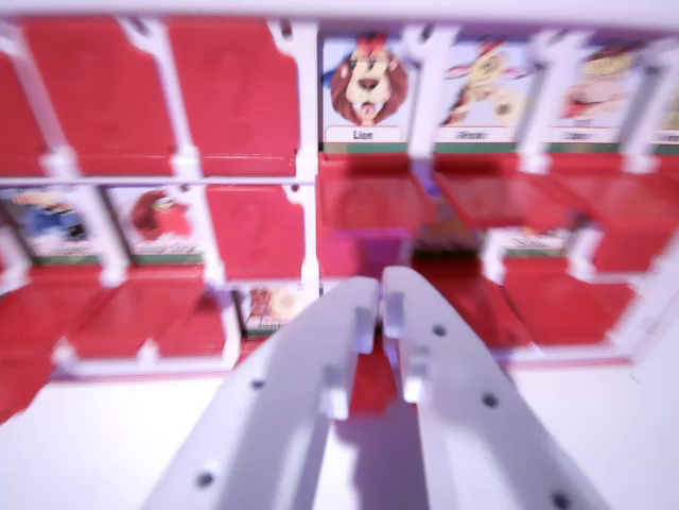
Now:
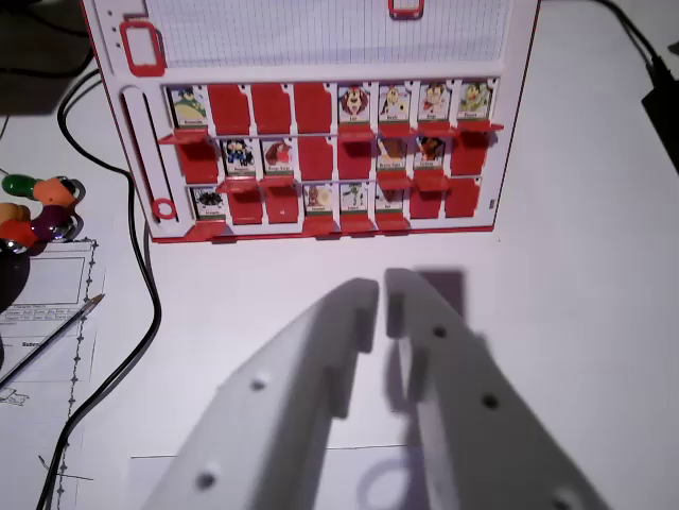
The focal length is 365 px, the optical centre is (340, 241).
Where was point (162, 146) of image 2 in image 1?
out of view
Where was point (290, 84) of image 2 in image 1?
[155, 23]
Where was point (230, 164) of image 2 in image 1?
[39, 238]
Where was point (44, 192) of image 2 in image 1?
out of view
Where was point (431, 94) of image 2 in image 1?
[595, 75]
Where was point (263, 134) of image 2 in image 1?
[99, 176]
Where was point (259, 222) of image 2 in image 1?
[135, 356]
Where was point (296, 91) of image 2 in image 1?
[181, 50]
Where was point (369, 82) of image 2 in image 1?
[427, 27]
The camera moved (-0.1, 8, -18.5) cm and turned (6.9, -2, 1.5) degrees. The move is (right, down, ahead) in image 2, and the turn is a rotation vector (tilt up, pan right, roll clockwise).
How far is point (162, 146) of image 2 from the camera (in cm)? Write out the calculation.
Same point in image 1: out of view, so can't triangulate
Estimated depth ≈ 29.0 cm
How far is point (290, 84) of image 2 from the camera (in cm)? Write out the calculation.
Same point in image 1: (155, 23)
Lens distortion: small
Corrected for the turn = (155, 23) rotated by (-6.9, 2, -1.5) degrees = (176, 86)
Parallax in x = 176 - 290 = -114 px
Pixels from centre = 176 - 340 = -164 px
Depth = (focal length × move right - pixels from centre × move ahead) / parallax = (365 × (-0.1) - (-164) × (-18.5)) / (-114) = (-36.5 - 3034) / (-114) = -3070.5 / (-114) = 26.9 cm
